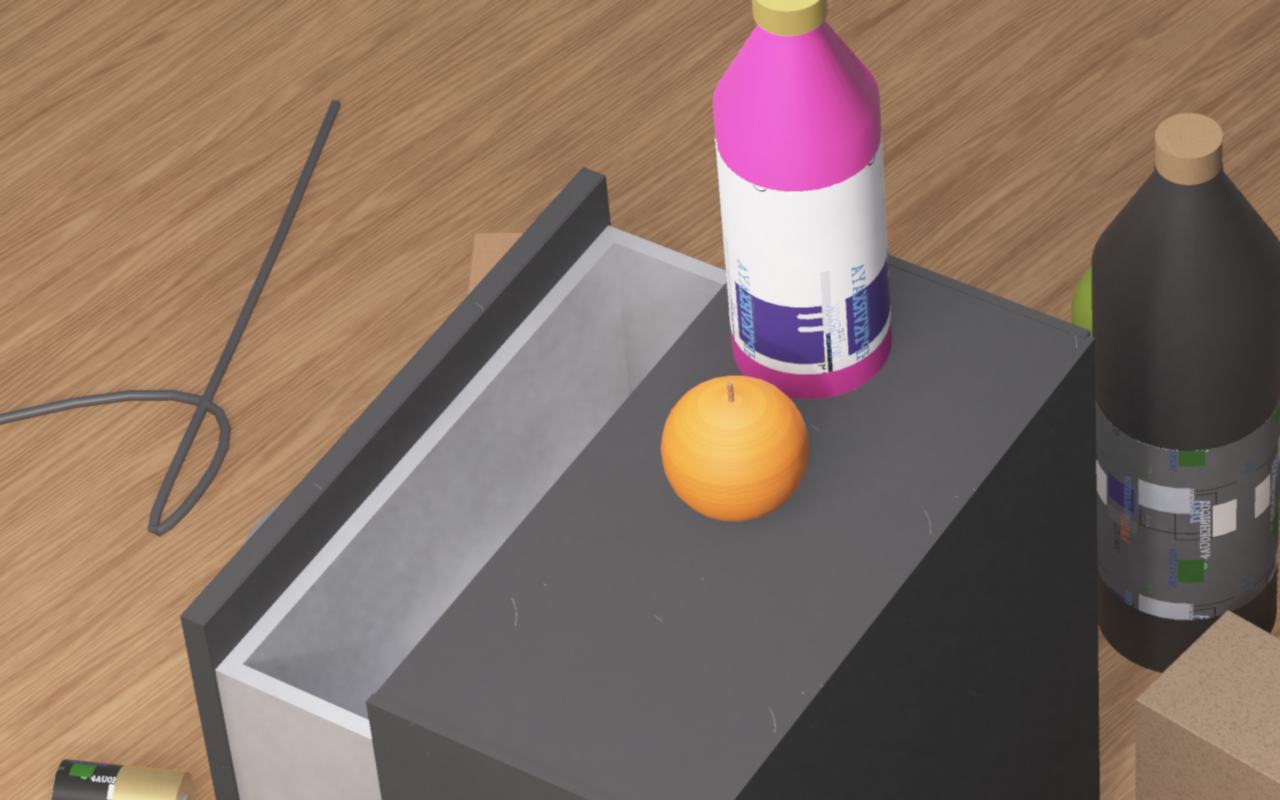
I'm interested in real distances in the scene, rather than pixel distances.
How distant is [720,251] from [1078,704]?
1.562ft

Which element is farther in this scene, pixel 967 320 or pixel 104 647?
pixel 104 647

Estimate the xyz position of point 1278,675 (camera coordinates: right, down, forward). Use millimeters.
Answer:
(294, 127, 2415)

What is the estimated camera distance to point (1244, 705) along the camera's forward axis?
2403 mm

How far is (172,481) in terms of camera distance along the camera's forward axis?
265.2 centimetres

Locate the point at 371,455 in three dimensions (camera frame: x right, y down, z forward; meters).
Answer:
(-0.114, 0.023, 2.217)

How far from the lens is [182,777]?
2475mm

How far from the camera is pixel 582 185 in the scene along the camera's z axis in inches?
91.03

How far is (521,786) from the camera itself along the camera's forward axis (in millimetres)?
2072

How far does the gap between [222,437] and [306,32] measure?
12.53 inches

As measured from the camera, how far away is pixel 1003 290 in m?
2.714

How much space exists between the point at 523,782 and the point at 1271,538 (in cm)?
54.6

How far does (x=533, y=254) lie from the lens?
7.493ft

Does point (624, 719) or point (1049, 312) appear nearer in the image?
point (624, 719)

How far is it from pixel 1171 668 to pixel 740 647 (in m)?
0.381

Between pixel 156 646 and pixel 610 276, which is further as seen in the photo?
pixel 156 646

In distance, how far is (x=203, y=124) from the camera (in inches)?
112.15
